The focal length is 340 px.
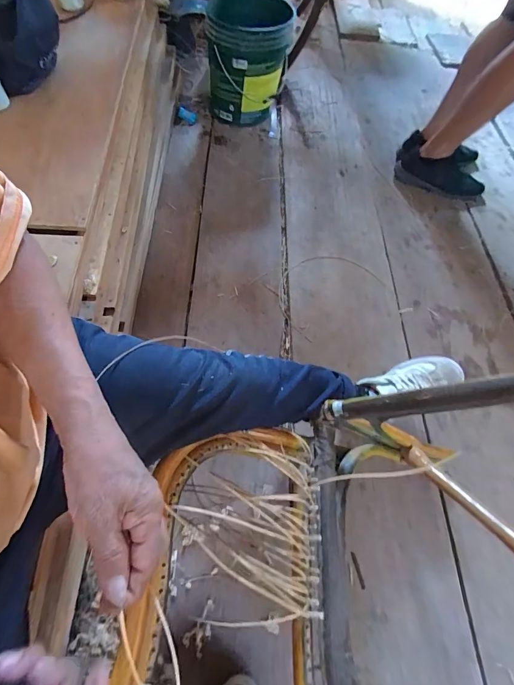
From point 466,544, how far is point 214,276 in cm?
82.9

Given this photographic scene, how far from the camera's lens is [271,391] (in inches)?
22.04

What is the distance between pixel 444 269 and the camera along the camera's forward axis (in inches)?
43.61

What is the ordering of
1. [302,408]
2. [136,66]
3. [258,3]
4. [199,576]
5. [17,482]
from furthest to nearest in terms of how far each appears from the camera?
[258,3]
[136,66]
[199,576]
[302,408]
[17,482]

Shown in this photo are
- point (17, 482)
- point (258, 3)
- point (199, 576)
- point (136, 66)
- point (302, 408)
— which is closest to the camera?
point (17, 482)

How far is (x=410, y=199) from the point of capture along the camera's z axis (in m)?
1.21

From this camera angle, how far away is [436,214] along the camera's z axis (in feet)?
3.87

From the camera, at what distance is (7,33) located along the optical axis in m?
0.62

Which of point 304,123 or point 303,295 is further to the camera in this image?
point 304,123

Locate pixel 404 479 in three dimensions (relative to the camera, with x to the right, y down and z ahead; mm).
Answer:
(314, 283, 868)

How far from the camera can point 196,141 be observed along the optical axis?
1.18 meters

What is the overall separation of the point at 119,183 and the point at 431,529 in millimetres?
1015

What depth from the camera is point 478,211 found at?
3.954 ft

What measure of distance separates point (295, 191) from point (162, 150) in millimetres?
471

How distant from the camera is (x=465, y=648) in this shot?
2.497 feet

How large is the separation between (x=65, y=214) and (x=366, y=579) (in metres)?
0.92

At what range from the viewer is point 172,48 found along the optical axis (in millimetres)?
1210

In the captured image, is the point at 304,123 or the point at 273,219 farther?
the point at 304,123

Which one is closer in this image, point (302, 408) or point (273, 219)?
point (302, 408)

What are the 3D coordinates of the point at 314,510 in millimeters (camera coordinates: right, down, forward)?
(80, 245, 593)

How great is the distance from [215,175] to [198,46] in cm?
70.1

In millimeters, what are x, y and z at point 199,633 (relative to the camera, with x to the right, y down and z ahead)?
(-113, 490, 676)

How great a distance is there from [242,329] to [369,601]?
600 millimetres
